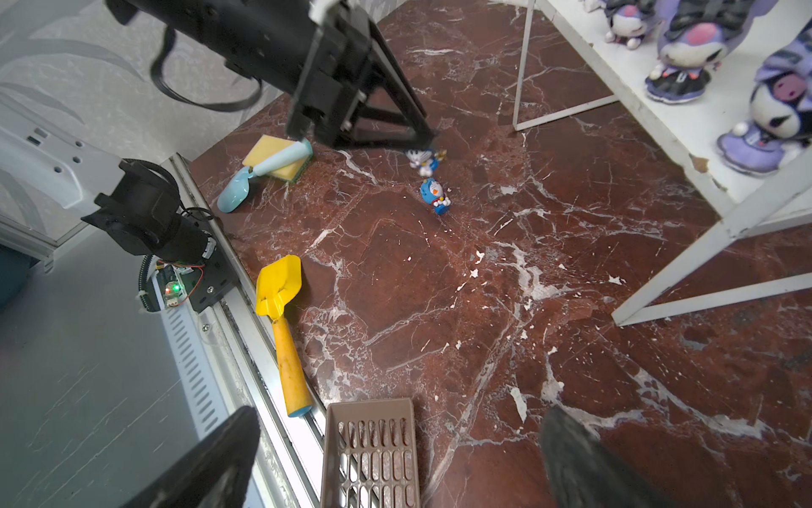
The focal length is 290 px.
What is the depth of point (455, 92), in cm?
50.5
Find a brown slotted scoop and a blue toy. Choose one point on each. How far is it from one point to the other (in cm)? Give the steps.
Brown slotted scoop: at (370, 457), depth ≈ 27.6 cm
Blue toy: at (432, 194), depth ≈ 38.1 cm
Difference in the image plane ≈ 26.8 cm
Depth difference = 38.1 − 27.6 = 10.5 cm
Straight-line distance = √(difference in the image plane² + depth difference²) = √(26.8² + 10.5²) = 28.8 cm
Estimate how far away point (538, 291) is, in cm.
31.4
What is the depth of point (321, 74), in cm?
16.1
